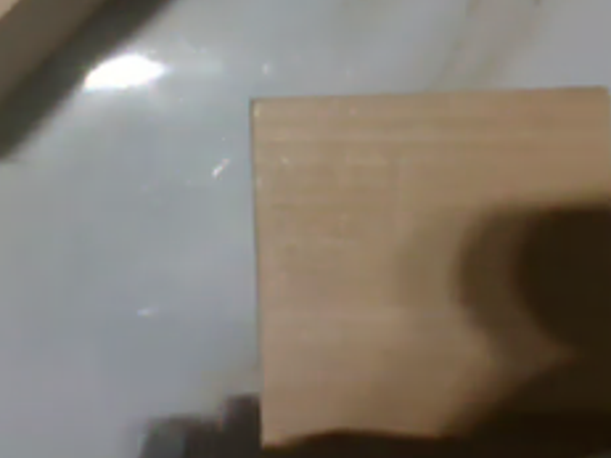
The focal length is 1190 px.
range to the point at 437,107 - 19.6 centimetres
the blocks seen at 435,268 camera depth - 19.7 centimetres
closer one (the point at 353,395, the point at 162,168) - the point at 353,395
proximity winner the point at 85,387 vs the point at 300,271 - the point at 300,271
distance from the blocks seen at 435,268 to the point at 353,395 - 2.5 centimetres
